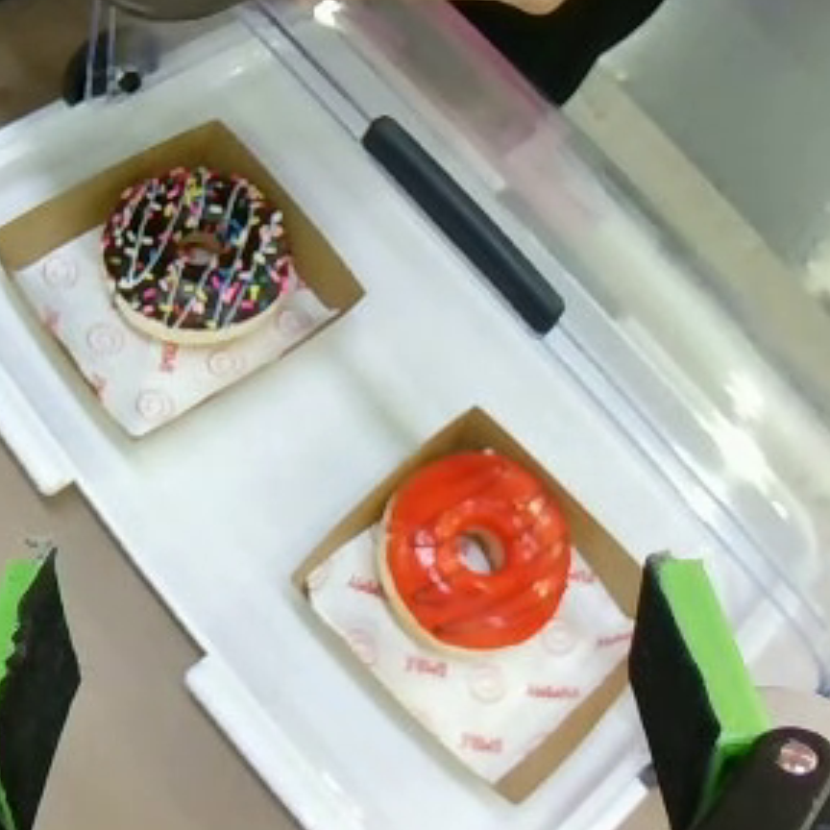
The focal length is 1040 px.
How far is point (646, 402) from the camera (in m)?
0.552
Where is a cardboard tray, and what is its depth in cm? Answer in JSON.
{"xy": [474, 430], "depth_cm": 49.5}
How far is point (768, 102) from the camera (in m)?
2.143
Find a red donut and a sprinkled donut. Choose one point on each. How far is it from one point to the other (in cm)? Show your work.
Red donut: pixel (474, 537), depth ≈ 47.3 cm
Sprinkled donut: pixel (197, 249), depth ≈ 50.3 cm
Offset in the image plane ≈ 18.8 cm
Depth offset = 50.3 − 47.3 = 3.0 cm
Straight-line distance = √(offset in the image plane² + depth offset²) = √(18.8² + 3.0²) = 19.0 cm
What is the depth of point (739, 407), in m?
0.545
